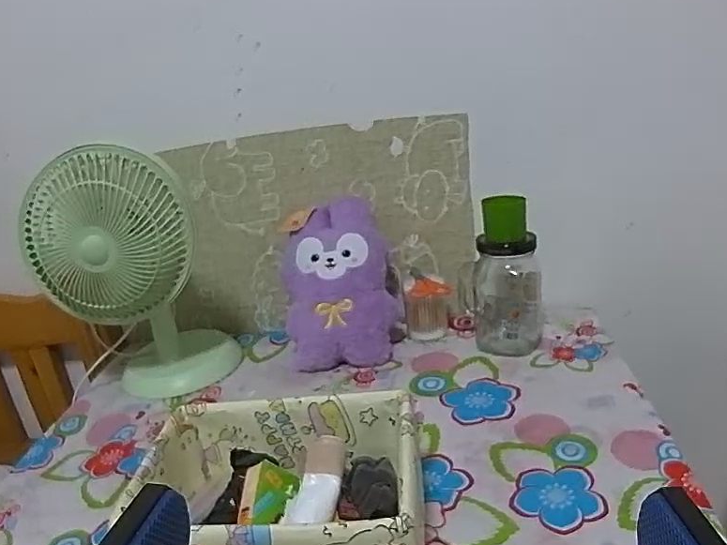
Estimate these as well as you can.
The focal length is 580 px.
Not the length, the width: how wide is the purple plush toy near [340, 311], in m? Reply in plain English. From the image, the width of the purple plush toy near [340, 311] is estimated at 0.123 m.
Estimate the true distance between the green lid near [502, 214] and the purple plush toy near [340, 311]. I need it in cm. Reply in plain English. The vector from the green lid near [502, 214] to the purple plush toy near [340, 311] has a length of 22.0 cm.
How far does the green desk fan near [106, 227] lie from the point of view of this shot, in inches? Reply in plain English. From the lens, the green desk fan near [106, 227] is about 21.6 in away.
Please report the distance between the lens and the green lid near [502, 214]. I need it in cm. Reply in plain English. From the lens, the green lid near [502, 214] is about 63.5 cm away.
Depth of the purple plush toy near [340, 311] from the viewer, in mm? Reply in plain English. The purple plush toy near [340, 311] sits 685 mm from the camera.
